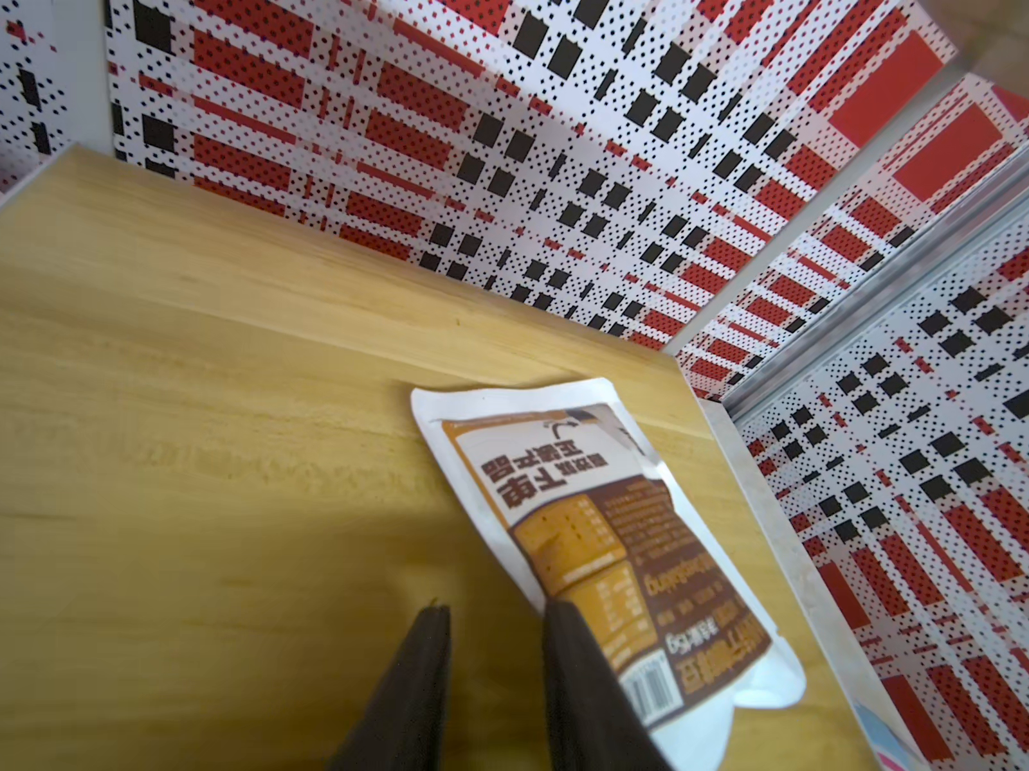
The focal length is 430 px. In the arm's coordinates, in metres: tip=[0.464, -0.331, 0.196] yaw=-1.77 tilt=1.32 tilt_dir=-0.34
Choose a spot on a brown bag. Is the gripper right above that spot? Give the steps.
Brown bag: pixel (606, 534)
Spot straight below the gripper: (455, 656)
Offset right in the image ≈ 0.031 m
Offset up in the image ≈ 0.025 m
Image right, in the arm's axes = (cos(yaw), sin(yaw)) = (cos(-1.77), sin(-1.77)) = (-0.198, -0.980)
Image up, in the arm's axes = (-sin(yaw), cos(yaw)) = (0.980, -0.198)
Move = offset right · image right + offset up · image up = 0.031 · (-0.198, -0.980) + 0.025 · (0.980, -0.198) = (0.018, -0.035) m
Target = tip + move = (0.464, -0.331) + (0.018, -0.035) = (0.482, -0.366) m
Distance to move = √(0.018² + (-0.035)²) = 0.039 m
Lined up (within 0.02 m)? 0.039 ≥ 0.02, so no
